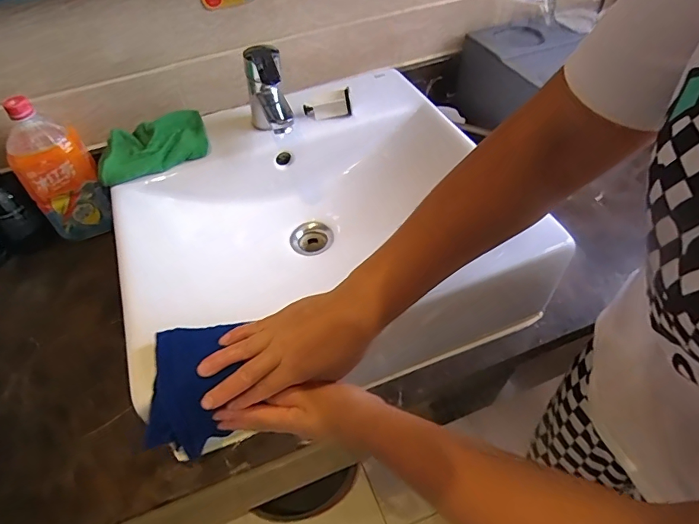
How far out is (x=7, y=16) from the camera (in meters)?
0.537

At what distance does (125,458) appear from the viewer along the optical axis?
478 millimetres

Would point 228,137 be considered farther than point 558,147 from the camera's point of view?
Yes

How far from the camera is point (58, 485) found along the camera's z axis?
0.455 metres

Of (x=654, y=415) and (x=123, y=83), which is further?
(x=123, y=83)

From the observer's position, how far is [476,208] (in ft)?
1.191

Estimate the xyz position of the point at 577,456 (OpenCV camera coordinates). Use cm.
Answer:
(28.8, 24.7, 59.8)

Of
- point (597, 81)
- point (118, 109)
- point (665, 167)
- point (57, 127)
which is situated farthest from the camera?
point (118, 109)

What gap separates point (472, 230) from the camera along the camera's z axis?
0.370 meters

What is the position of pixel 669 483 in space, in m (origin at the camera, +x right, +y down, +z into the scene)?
(0.228, 0.159, 0.340)

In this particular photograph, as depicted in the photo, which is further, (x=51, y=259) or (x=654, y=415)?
(x=51, y=259)

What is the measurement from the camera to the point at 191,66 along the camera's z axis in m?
0.663

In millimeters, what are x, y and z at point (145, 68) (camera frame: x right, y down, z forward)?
(-295, -280, 640)

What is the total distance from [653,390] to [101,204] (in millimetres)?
704

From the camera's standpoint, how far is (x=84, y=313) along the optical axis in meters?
0.605

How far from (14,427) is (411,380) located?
1.508 ft

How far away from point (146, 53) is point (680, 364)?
0.697 meters

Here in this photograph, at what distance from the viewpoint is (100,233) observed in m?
0.697

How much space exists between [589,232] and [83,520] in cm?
69.4

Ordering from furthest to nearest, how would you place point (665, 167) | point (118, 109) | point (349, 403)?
point (118, 109) > point (349, 403) > point (665, 167)

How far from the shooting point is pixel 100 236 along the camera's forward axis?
69.1 cm

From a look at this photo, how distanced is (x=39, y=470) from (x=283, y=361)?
0.320 meters

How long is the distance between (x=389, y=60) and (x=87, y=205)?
550 millimetres
